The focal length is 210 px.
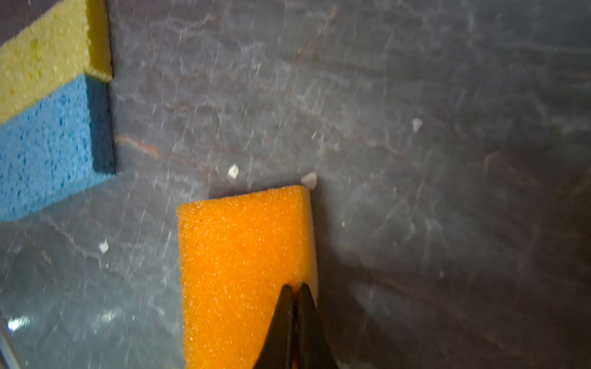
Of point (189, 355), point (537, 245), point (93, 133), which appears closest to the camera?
point (537, 245)

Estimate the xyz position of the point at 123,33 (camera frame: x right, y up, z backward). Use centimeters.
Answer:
(-13.8, 11.3, -17.2)

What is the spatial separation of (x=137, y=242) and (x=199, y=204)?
6.8 cm

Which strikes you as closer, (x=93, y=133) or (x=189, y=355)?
(x=189, y=355)

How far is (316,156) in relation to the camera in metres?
0.116

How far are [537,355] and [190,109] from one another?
0.687 feet

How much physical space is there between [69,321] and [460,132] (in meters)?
0.277

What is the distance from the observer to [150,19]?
165 millimetres

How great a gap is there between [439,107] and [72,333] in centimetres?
27.5

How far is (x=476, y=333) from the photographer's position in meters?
0.088

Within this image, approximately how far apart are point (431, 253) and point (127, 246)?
0.612 ft

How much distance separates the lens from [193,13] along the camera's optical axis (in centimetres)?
15.3

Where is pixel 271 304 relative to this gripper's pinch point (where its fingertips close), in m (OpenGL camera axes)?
(-0.008, -0.003, -0.001)

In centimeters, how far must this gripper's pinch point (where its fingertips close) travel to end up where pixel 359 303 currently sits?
3.6

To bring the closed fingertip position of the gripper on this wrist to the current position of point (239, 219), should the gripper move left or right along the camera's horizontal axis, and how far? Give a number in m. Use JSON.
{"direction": "left", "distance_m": 0.025}

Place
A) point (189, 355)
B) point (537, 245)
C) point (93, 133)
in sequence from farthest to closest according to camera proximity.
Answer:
point (93, 133) → point (189, 355) → point (537, 245)

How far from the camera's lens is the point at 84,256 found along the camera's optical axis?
0.157 meters

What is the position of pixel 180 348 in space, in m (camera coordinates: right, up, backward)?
(-0.067, -0.096, -0.126)

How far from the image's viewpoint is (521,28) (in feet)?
0.313

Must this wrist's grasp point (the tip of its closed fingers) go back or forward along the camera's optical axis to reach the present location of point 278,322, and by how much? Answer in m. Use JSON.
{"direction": "back", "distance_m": 0.023}

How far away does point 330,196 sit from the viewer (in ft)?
0.365

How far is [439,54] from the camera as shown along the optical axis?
0.341 feet

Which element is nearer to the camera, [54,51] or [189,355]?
[189,355]

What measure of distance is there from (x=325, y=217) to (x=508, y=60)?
0.358ft

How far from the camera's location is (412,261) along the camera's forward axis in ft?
0.320

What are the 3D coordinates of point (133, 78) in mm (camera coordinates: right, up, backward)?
(-123, 74, -163)

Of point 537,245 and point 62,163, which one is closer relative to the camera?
point 537,245
